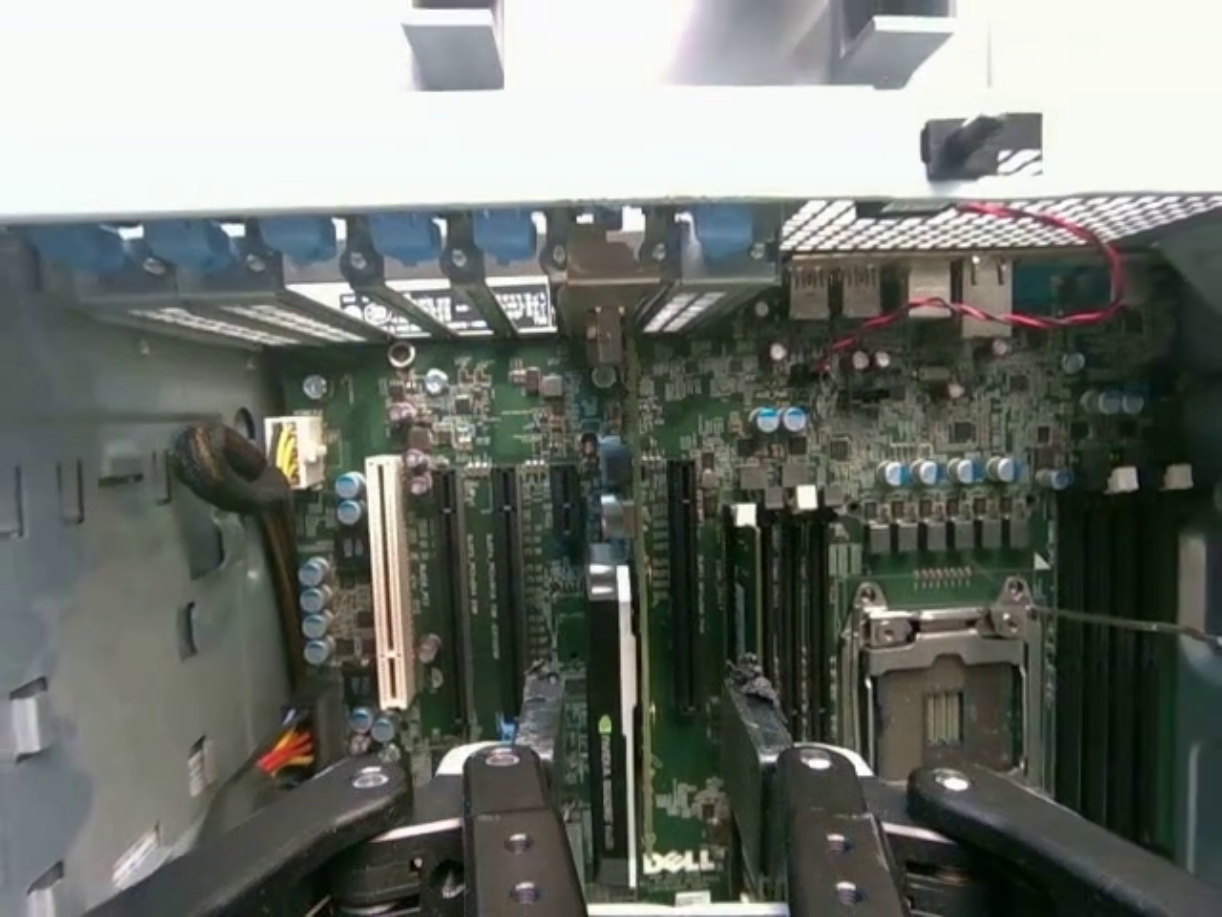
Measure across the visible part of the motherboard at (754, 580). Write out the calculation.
Physical size ≈ 27.6 cm
Edges: (307, 659), (1063, 527)
Apparent size = √((1063 - 307)² + (659 - 527)²) = 767 px
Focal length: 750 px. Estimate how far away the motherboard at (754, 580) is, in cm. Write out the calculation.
Distance = focal length · physical size / apparent size = 750 · 27.6 / 767 = 27.0 cm
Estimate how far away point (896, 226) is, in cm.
19.9
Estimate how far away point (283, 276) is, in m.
0.153
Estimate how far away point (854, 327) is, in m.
0.266
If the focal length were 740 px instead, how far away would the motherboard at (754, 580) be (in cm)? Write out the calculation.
Distance = focal length · physical size / apparent size = 740 · 27.6 / 767 = 26.6 cm
